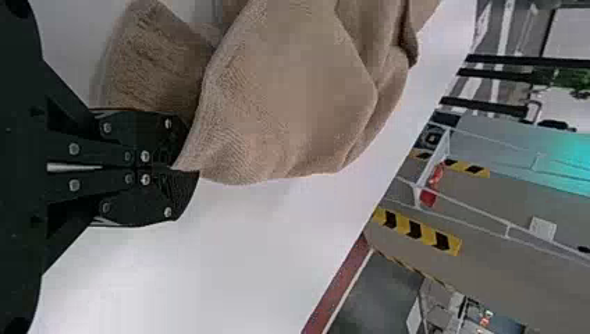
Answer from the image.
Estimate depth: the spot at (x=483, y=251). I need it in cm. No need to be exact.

I'd estimate 191cm.

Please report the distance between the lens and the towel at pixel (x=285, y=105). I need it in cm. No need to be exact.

Estimated at 27cm.

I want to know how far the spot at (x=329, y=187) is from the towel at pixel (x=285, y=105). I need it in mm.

approx 195mm

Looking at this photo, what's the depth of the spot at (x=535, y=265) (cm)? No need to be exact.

Around 177cm.

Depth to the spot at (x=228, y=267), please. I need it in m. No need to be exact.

0.33m or so.

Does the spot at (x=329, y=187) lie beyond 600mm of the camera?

No.

